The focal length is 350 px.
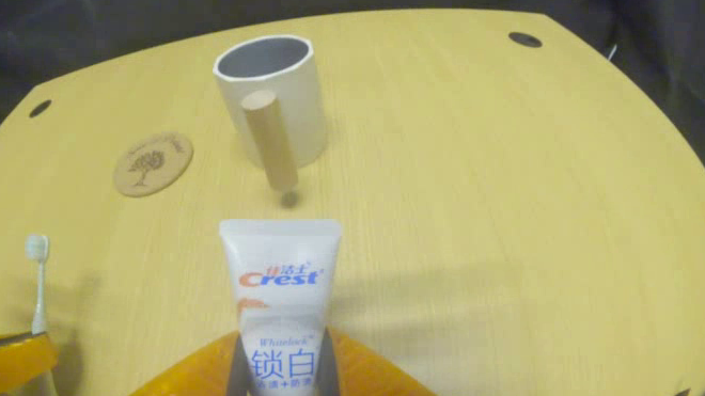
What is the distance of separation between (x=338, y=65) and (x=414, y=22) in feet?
0.636

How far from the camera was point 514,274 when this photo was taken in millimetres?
205

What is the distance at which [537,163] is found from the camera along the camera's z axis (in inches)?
10.40

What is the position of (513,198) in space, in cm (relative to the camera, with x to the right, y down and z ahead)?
(12.5, 0.1, 24.4)

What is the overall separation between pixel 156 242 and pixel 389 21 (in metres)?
0.482

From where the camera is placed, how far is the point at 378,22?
47.4 centimetres

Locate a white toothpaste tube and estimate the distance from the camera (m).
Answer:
(281, 304), 0.109 m

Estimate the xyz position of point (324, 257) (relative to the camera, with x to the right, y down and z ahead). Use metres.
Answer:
(-0.009, 0.023, 0.115)

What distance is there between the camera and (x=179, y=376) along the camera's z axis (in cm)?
9.0

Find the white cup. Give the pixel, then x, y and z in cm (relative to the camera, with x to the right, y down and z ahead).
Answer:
(272, 96), at (-4.4, -6.6, 18.5)

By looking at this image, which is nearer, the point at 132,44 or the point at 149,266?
the point at 149,266

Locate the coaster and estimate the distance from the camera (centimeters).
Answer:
[154,163], 29.2 centimeters

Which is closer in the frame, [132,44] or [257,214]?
[257,214]

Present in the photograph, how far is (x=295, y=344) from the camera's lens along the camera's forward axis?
0.367 feet

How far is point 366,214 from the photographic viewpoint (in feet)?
0.802

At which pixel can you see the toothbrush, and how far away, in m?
[37,248], 0.142 m

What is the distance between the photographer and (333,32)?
45.9cm

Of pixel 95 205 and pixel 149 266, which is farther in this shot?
pixel 95 205

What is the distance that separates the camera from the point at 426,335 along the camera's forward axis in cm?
18.4

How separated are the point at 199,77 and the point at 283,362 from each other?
430 mm
